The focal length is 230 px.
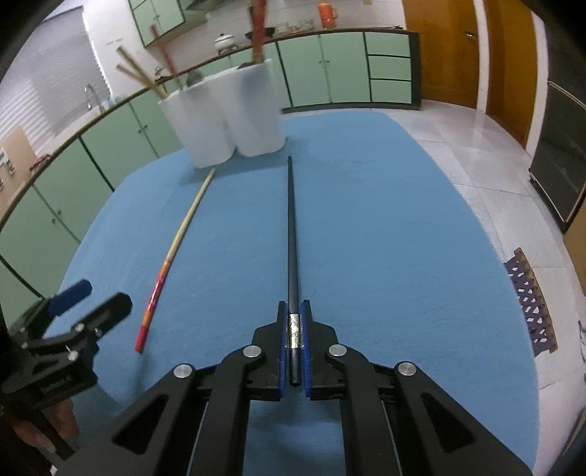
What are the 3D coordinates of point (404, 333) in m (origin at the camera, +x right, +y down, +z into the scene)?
(0.063, 0.048, 0.110)

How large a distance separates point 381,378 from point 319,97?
2132mm

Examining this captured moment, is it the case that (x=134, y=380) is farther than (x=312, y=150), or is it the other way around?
(x=312, y=150)

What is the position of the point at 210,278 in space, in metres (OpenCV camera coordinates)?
(-0.064, 0.022, 0.164)

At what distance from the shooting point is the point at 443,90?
5.189 feet

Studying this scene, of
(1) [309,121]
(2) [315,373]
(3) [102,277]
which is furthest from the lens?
(1) [309,121]

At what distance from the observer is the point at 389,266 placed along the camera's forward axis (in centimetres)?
13.9

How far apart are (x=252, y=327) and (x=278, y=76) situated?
6.952ft

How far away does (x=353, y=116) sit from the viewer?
1.022 feet

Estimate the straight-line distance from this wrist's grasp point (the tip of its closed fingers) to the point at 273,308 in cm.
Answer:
1.7

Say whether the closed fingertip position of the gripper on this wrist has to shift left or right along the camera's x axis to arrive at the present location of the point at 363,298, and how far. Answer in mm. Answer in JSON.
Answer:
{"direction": "right", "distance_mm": 41}

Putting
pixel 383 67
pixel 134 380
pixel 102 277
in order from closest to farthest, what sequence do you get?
pixel 134 380
pixel 102 277
pixel 383 67

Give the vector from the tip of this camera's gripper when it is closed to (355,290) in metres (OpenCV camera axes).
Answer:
(0.038, -0.011, 0.005)

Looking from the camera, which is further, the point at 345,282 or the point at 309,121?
the point at 309,121

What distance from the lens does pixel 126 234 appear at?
0.790ft

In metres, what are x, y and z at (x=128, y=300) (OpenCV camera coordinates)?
(-0.113, 0.035, 0.121)

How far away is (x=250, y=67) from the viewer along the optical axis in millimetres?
175

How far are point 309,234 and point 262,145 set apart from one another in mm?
159

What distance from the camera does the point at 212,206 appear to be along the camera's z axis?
0.22 meters

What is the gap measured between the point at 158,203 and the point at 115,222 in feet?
0.33

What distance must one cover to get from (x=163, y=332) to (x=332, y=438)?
136 mm

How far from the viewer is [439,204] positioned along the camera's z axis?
0.532 ft

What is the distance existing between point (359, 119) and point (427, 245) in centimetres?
25.6

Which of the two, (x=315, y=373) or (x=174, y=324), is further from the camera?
(x=174, y=324)

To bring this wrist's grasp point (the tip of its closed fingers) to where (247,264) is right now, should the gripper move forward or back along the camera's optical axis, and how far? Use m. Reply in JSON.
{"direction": "forward", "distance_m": 0.036}

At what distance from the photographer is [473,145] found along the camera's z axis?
105.6 cm

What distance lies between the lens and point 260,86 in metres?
0.20
